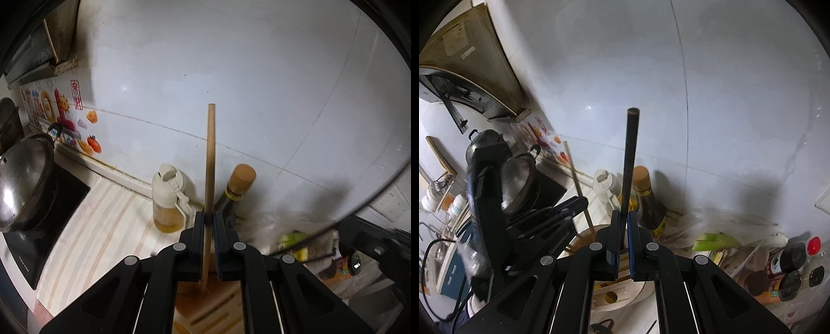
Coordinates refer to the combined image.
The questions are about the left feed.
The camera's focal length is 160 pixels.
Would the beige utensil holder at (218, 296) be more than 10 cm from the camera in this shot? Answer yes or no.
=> Yes
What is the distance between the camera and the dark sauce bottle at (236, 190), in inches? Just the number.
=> 8.9
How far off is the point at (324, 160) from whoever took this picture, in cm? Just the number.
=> 20.8
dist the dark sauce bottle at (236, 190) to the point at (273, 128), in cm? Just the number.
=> 10.6
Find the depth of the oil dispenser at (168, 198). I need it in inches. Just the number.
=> 10.3
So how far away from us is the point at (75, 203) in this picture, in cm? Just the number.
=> 33.3
